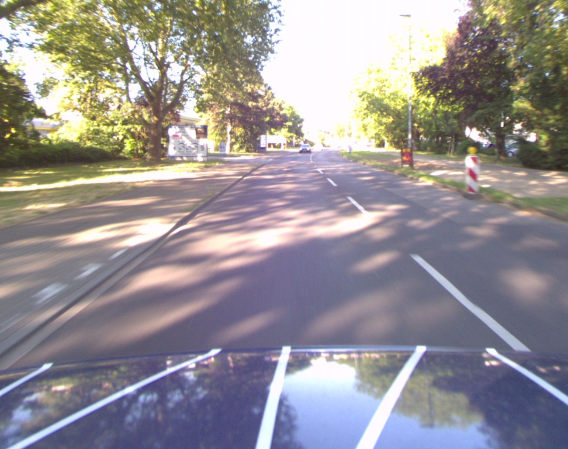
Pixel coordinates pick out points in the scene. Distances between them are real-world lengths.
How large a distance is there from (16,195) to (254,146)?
47980 mm

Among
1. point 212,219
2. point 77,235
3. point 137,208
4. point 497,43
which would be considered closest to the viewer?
point 77,235

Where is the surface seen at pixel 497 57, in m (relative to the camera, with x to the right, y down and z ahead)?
(17.57, -13.64, 30.66)

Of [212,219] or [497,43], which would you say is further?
[497,43]

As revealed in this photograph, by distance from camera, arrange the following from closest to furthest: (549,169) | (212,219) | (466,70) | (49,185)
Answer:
1. (212,219)
2. (49,185)
3. (549,169)
4. (466,70)

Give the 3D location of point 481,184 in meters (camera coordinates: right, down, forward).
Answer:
(5.70, -1.20, 11.43)

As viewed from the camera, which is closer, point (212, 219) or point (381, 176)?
point (212, 219)

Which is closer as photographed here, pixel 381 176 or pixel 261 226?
pixel 261 226

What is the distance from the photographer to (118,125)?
32.5 m

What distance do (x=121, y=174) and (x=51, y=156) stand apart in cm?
954

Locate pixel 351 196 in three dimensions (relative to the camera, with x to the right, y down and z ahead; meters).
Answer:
(1.77, -0.77, 10.43)

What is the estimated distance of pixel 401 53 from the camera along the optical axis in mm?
57929

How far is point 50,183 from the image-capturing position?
618 inches

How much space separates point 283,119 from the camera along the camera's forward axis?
6593cm

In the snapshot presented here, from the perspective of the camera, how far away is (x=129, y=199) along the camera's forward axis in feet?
38.4

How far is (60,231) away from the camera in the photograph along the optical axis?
7.64 meters

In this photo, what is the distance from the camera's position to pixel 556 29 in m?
19.2

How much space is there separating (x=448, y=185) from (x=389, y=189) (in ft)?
8.07

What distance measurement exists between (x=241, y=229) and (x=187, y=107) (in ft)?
95.2

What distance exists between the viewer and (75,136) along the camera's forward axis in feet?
101

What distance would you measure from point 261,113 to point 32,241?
152ft

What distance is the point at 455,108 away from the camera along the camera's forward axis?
36.7 metres

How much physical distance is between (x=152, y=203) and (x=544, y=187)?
36.3 feet
